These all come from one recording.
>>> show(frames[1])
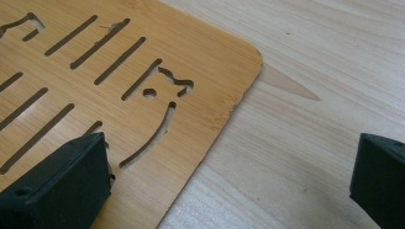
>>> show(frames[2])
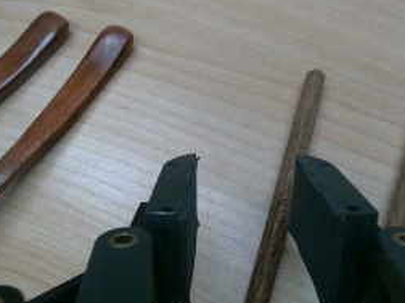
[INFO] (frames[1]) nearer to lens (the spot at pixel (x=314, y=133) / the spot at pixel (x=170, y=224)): The spot at pixel (x=170, y=224)
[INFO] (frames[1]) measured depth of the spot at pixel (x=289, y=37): 6 inches
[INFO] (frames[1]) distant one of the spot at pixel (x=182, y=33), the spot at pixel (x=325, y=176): The spot at pixel (x=182, y=33)
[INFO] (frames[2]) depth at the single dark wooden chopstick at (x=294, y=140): 5 inches
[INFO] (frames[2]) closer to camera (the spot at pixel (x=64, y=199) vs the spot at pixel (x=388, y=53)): The spot at pixel (x=64, y=199)
